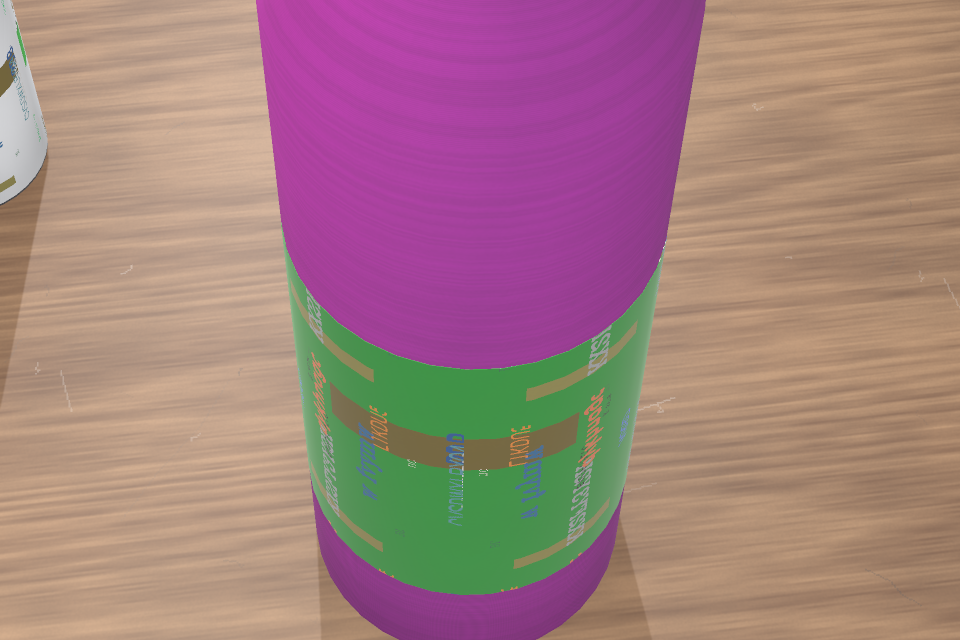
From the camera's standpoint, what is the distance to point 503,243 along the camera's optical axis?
0.389 m

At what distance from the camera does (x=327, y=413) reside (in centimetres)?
47.8

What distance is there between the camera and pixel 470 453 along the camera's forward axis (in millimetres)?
460

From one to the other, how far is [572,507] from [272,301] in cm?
15.8

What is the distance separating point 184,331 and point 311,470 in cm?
10.2

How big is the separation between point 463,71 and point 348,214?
51 millimetres

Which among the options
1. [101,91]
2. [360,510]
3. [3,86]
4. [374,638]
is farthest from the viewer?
[101,91]

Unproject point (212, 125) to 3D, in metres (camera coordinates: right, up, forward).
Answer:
(-0.088, 0.064, 0.659)

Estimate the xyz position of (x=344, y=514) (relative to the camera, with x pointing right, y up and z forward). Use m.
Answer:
(-0.035, -0.051, 0.518)

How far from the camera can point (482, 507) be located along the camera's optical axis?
0.484m

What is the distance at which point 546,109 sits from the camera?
1.185 ft

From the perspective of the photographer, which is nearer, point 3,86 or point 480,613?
point 480,613

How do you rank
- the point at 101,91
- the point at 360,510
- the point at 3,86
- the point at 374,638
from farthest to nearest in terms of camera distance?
the point at 101,91, the point at 3,86, the point at 374,638, the point at 360,510

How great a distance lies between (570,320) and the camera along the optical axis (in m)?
0.421

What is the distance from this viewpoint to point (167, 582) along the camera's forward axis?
1.869 ft

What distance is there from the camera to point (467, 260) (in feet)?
1.292

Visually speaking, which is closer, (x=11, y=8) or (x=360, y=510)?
(x=360, y=510)

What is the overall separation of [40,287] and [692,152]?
0.705ft

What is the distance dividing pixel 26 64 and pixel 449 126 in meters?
0.289

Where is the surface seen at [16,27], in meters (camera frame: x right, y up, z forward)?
(-0.139, 0.088, 0.599)

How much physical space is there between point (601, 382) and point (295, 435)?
0.165 metres

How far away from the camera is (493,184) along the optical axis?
1.223 feet

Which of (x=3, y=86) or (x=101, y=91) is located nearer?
(x=3, y=86)
